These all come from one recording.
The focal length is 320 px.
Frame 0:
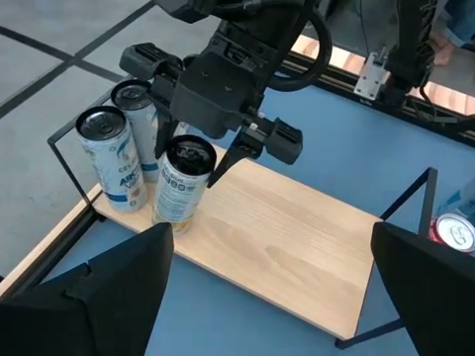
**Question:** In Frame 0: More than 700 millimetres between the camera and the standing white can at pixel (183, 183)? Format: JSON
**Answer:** {"value": false}

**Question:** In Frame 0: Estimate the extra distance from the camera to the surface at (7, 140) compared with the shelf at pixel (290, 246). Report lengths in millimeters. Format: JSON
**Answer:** {"value_mm": 1032}

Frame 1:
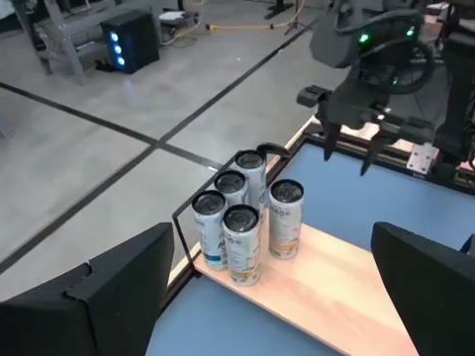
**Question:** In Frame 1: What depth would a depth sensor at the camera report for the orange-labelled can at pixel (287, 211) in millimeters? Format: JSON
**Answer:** {"value_mm": 522}

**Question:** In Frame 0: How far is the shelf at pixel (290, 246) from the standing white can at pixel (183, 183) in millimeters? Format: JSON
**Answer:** {"value_mm": 202}

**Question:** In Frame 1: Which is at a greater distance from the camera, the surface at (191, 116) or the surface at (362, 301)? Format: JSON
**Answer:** {"value": "surface at (191, 116)"}

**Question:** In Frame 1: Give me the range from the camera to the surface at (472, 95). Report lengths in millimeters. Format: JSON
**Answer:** {"value_mm": 584}

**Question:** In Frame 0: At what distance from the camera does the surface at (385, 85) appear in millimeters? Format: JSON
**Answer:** {"value_mm": 731}

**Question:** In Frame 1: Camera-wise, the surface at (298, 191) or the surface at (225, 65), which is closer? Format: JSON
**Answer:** {"value": "surface at (298, 191)"}

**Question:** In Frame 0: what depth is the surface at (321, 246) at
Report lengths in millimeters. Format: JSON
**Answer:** {"value_mm": 470}

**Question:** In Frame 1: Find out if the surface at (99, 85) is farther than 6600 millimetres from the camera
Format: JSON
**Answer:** {"value": false}

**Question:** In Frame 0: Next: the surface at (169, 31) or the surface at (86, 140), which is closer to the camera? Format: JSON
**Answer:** {"value": "surface at (86, 140)"}

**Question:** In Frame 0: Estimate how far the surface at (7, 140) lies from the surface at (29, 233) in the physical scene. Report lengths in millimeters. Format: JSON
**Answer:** {"value_mm": 539}

